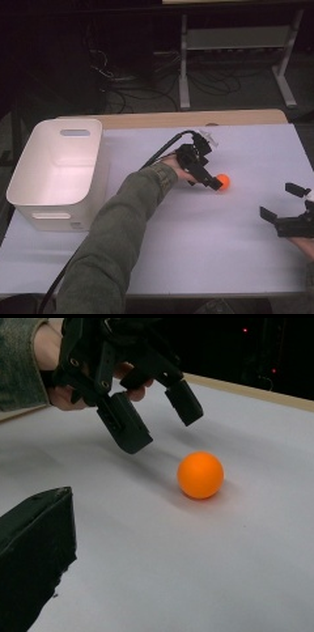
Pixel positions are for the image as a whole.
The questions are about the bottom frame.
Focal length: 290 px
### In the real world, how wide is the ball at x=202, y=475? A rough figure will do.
Around 0.04 m

